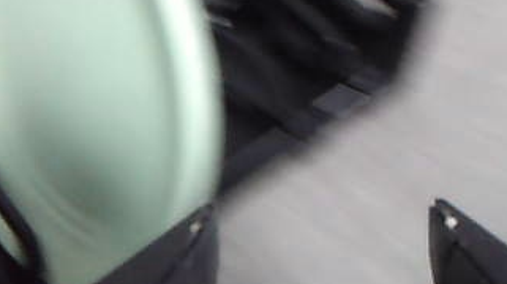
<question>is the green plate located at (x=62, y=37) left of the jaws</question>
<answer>yes</answer>
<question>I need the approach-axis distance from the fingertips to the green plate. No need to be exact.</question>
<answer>180 millimetres</answer>
